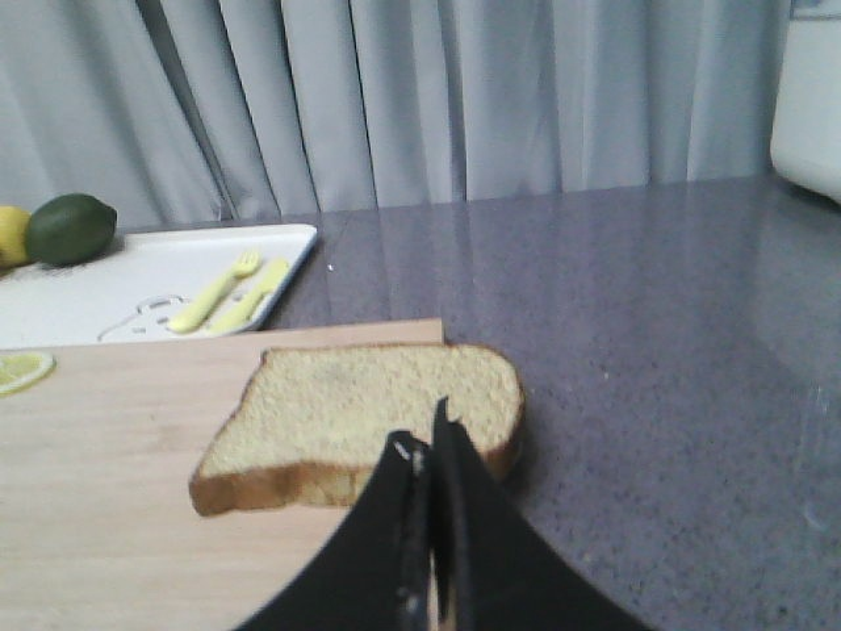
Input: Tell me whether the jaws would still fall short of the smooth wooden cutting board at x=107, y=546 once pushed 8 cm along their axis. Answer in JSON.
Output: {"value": true}
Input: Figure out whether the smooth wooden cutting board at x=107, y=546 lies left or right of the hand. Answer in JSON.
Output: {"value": "left"}
